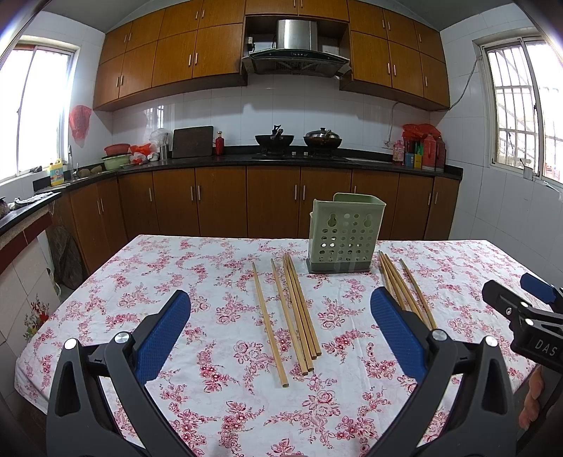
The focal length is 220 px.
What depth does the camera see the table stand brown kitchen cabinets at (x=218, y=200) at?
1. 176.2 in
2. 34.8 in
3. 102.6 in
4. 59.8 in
4
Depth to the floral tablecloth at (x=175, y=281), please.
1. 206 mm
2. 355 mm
2
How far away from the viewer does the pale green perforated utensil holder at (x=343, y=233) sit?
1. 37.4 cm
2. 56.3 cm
1
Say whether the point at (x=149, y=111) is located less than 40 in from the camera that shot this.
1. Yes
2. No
2
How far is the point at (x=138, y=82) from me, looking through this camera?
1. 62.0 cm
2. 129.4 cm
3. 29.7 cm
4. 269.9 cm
2
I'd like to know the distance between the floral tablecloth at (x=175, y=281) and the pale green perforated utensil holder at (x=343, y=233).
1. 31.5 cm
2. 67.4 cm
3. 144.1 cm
1
